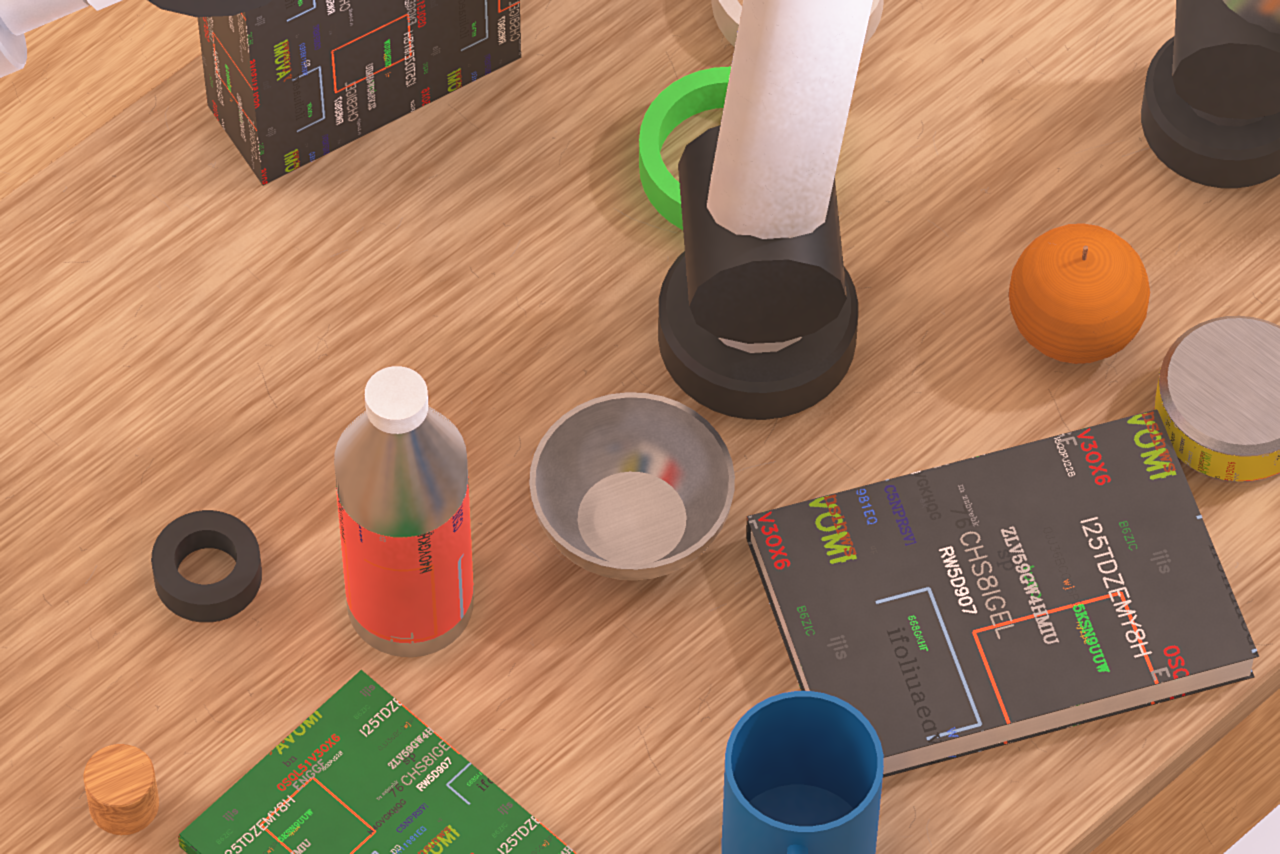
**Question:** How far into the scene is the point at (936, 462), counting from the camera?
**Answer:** 2.75 metres

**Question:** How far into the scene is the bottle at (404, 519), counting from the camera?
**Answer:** 2.57 metres

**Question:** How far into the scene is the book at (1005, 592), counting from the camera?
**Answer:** 2.68 metres

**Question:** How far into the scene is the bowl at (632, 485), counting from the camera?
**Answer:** 2.74 metres

